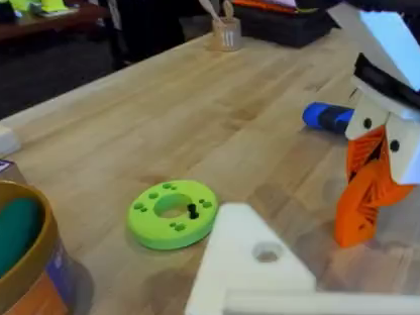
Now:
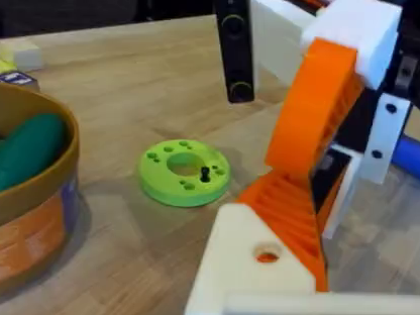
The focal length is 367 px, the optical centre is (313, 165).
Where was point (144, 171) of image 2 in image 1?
[134, 223]
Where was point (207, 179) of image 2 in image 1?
[195, 215]
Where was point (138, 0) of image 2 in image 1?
[112, 48]
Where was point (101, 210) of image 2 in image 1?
[101, 272]
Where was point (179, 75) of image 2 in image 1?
[153, 117]
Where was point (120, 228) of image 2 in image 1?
[122, 285]
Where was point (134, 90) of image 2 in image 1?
[112, 144]
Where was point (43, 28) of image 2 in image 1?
[31, 99]
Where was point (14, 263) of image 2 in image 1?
out of view
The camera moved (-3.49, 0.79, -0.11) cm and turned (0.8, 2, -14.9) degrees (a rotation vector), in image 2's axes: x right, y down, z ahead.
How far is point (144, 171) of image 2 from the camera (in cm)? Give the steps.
In image 1: (134, 223)
Lens distortion: small
Without the rotation = (134, 223) rotated by (-0.8, -2, 14.9) degrees = (108, 179)
Shift in x = 108 - 144 = -36 px
Pixels from centre = 108 - 313 = -205 px
Depth = (focal length * move right - pixels from centre * move ahead) / shift = (367 * (-3.49) - (-205) * (-0.11)) / (-36) = (-1280.83 - 22.55) / (-36) = -1303.38 / (-36) = 36.2 cm
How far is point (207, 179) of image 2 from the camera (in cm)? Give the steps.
In image 1: (195, 215)
Lens distortion: small
Without the rotation = (195, 215) rotated by (-0.8, -2, 14.9) degrees = (171, 187)
Shift in x = 171 - 207 = -36 px
Pixels from centre = 171 - 313 = -142 px
Depth = (focal length * move right - pixels from centre * move ahead) / shift = (367 * (-3.49) - (-142) * (-0.11)) / (-36) = (-1280.83 - 15.62) / (-36) = -1296.45 / (-36) = 36.0 cm
